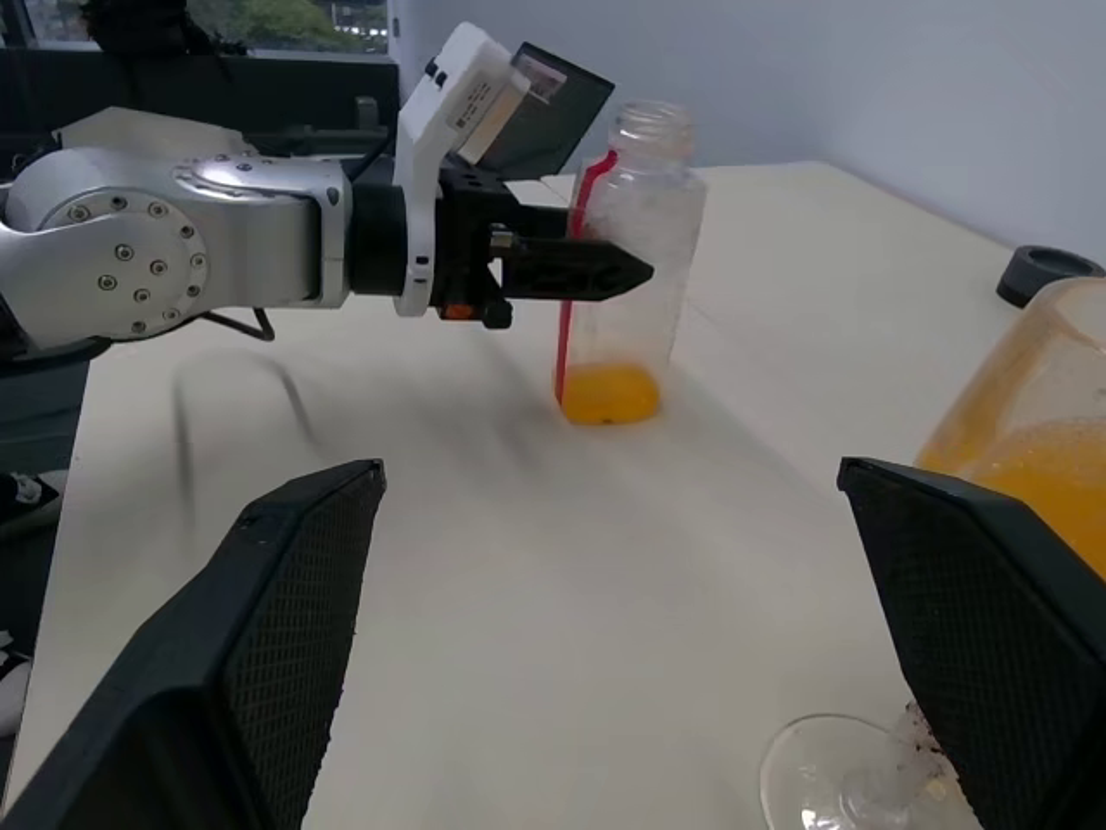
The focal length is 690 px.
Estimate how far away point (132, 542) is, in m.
0.290
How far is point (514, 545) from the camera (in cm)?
30.4
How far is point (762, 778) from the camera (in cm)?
22.8
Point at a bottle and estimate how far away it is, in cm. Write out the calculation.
Pixel: (640, 199)
Endpoints: (598, 425), (656, 102)
Apparent size = √((656 − 598)² + (425 − 102)²) = 328 px
Actual size ≈ 16.8 cm
Distance = focal length × actual size ÷ apparent size = 690 × 16.8 ÷ 328 = 35.3 cm
